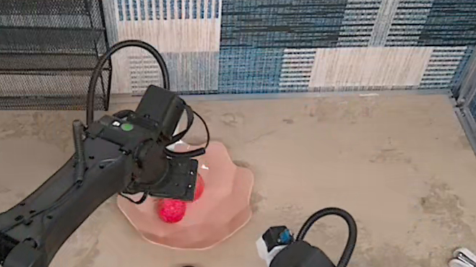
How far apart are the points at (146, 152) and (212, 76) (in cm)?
59.8
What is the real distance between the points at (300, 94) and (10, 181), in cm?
66.9
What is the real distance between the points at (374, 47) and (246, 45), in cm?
27.9
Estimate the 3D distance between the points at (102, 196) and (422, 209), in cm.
69.0
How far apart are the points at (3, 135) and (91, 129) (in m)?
0.580
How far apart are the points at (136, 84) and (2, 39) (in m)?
0.301
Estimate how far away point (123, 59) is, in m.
1.201
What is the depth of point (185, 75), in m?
1.236
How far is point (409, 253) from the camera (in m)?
0.995
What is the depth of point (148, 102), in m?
0.738
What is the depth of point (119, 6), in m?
1.095
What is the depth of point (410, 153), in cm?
112.2
